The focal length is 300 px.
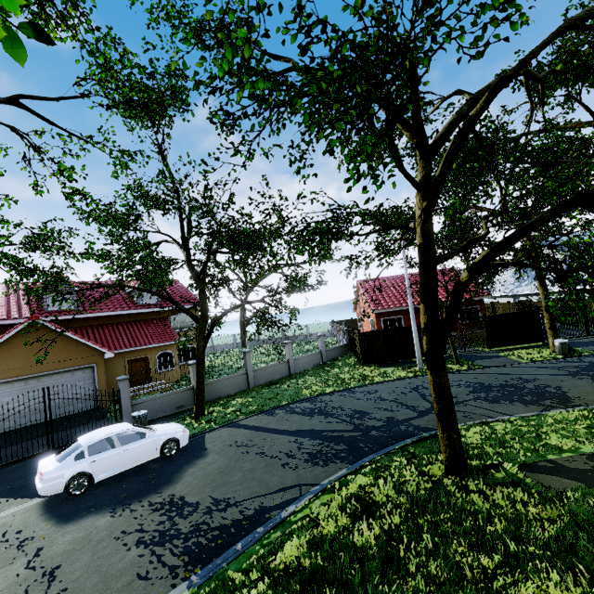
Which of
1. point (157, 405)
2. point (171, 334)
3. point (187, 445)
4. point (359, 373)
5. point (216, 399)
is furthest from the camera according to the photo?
point (171, 334)

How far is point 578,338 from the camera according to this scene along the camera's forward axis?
2156 cm

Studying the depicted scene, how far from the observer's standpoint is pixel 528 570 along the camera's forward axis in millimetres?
4516

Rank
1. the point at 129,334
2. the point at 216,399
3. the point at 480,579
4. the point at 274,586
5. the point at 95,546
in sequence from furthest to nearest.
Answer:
the point at 129,334 > the point at 216,399 > the point at 95,546 > the point at 274,586 > the point at 480,579

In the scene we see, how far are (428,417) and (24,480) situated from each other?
14.7 metres

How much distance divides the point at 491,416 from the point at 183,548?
1059 centimetres

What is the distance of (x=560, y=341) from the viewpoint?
17578mm

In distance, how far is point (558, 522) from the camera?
5352 millimetres

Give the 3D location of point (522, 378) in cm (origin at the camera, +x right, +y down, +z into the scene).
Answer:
(1113, 400, 1462)

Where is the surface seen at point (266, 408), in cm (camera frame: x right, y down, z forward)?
(-153, 569, 1511)

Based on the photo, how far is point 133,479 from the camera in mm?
9602

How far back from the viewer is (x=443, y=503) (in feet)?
21.4

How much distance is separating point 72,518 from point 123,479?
5.93 feet

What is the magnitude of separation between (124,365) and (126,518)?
1672 cm

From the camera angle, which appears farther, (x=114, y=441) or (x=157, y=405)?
(x=157, y=405)

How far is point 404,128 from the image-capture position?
25.4ft

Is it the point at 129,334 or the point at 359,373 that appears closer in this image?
the point at 359,373

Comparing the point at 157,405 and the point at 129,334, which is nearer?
the point at 157,405

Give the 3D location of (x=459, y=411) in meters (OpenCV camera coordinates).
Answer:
(6.36, 4.47, 11.59)

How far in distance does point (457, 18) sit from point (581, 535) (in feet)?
28.0

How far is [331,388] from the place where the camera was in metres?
16.8

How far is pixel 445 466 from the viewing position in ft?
24.7

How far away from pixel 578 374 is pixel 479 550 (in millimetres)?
13450
